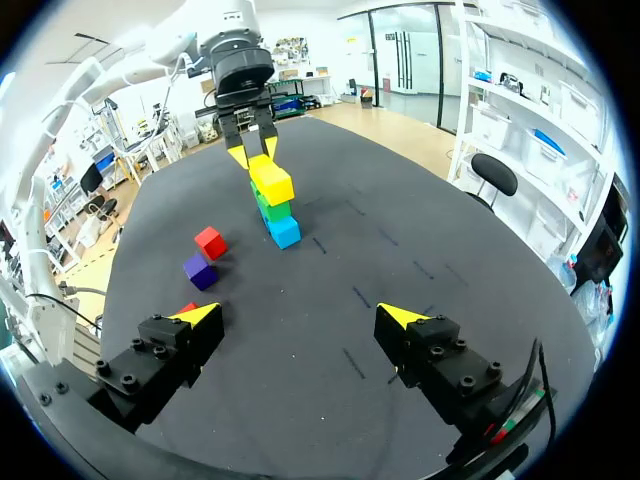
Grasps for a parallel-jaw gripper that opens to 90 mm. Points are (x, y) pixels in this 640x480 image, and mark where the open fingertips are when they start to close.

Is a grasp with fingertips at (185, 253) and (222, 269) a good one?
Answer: No

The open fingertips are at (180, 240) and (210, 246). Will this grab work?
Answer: No

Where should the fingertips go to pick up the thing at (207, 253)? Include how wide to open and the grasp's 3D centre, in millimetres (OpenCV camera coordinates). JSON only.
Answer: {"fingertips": [[194, 261], [230, 233]], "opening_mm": 68, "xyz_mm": [-134, 20, 282]}

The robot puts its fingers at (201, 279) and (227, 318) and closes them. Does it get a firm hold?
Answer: No

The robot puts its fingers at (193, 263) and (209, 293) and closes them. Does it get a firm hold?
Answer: Yes

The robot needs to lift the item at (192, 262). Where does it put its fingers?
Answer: [[188, 286], [218, 264]]

